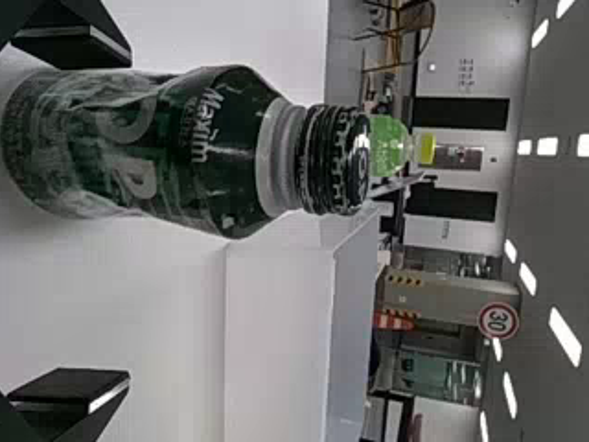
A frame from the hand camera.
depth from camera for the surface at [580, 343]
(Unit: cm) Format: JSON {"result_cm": 438.4}
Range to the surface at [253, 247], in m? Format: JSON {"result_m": 0.329}
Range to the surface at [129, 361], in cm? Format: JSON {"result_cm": 25.7}
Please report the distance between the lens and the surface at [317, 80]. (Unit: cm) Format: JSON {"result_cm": 51.7}
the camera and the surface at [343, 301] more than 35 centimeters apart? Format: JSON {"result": true}
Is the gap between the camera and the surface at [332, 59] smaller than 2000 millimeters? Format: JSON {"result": false}
